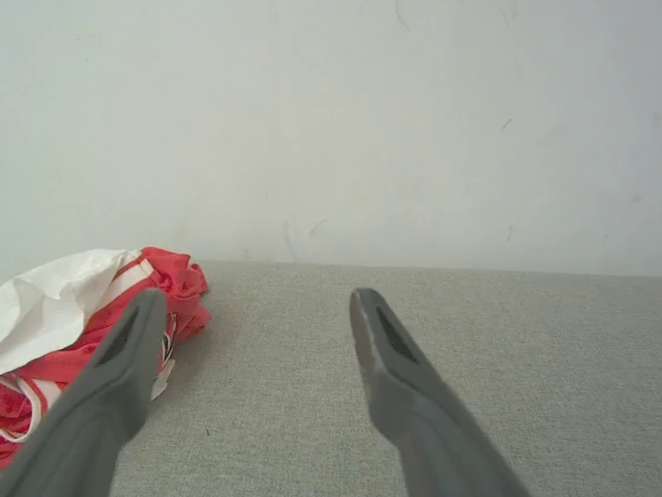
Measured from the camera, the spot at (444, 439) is 6.6 centimeters away.
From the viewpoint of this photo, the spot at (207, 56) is 46.6 centimeters away.
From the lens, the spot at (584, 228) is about 55.9 centimeters away.
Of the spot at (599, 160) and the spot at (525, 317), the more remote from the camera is the spot at (599, 160).
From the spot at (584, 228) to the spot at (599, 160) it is 8.5 centimeters.
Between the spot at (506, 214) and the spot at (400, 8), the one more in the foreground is the spot at (400, 8).
